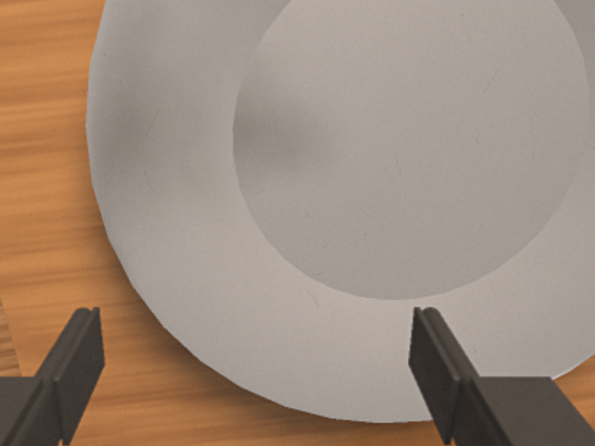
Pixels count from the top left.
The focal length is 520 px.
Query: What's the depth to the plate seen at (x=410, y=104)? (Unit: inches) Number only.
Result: 8.6
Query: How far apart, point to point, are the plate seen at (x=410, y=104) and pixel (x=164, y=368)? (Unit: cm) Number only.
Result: 16.8
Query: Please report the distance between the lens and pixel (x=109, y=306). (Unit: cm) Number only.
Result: 23.8
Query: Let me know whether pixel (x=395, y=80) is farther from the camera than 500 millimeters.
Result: no
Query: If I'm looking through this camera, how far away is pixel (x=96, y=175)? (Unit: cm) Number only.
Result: 19.7
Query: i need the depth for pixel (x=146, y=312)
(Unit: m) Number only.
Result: 0.242
